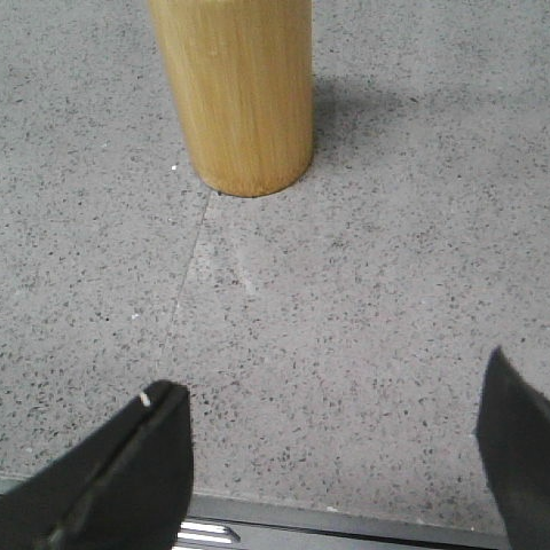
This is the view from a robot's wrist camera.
Query: You're trying to reach the bamboo cylinder at pixel (236, 54). Move left or right?
Result: left
Query: Gripper-frame vertical error to the bamboo cylinder at pixel (236, 54)? Give it in cm.
Result: 6.9 cm up
Query: Would the hand remain short of the bamboo cylinder at pixel (236, 54) following a 9 cm forward move along its axis? Yes or no?
Result: yes
